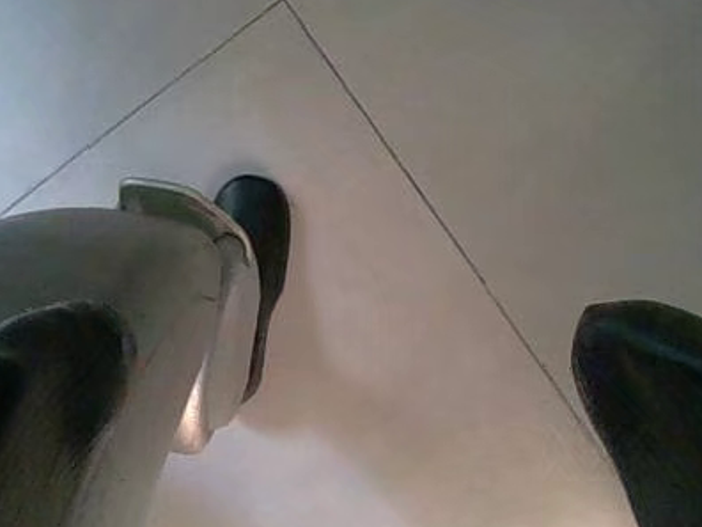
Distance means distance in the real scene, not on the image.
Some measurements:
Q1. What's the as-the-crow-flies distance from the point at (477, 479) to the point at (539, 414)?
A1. Estimated: 7.9 cm.

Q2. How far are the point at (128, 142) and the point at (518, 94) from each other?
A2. Roughly 31.6 cm in a straight line.

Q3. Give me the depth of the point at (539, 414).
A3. Its depth is about 62.4 cm.

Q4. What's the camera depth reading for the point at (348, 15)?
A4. About 56.8 cm from the camera.

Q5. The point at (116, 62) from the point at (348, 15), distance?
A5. roughly 18.9 cm

